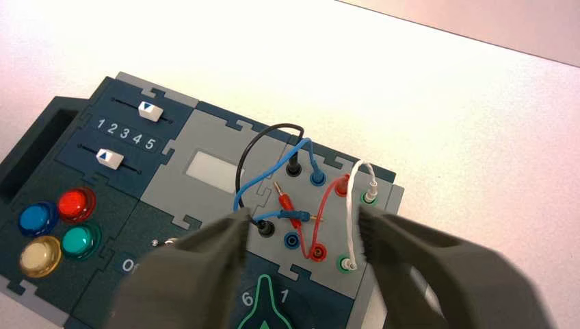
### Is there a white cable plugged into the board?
Yes, a white cable is plugged into the right side of the board.

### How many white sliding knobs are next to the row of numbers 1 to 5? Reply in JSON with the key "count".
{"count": 2}

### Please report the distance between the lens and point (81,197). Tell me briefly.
Maybe 25.3 cm.

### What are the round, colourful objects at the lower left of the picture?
They are push buttons on the board.

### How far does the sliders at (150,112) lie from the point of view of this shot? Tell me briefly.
Close to 26.9 cm.

